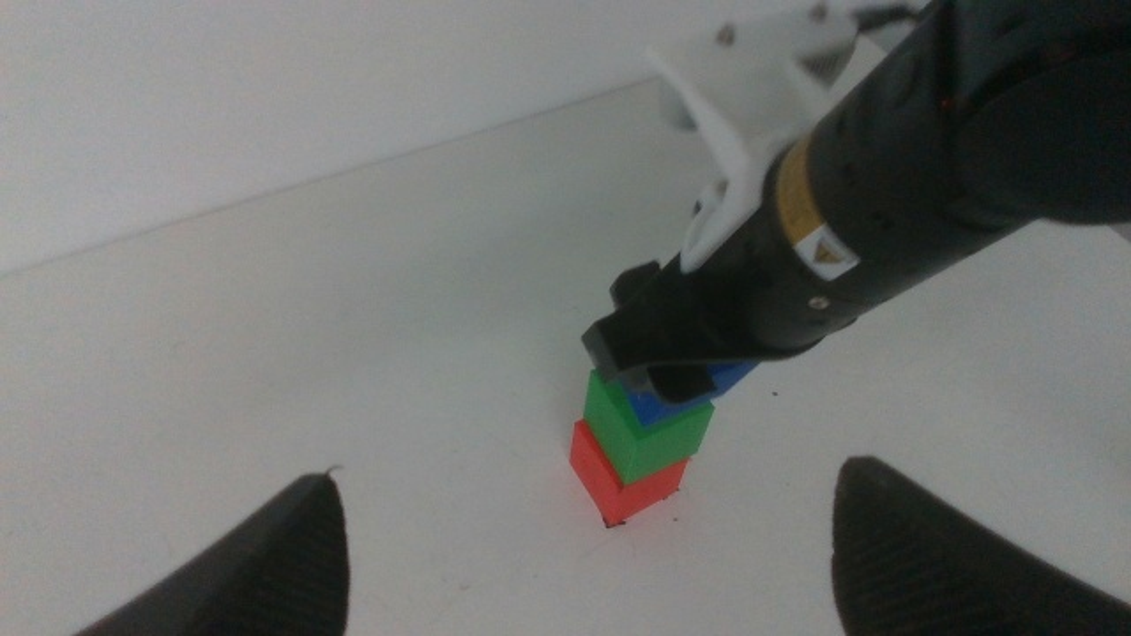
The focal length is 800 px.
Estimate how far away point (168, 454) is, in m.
0.504
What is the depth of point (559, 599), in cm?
46.3
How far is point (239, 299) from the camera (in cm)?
58.6
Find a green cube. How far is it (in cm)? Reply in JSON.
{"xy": [642, 449], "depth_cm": 42.2}
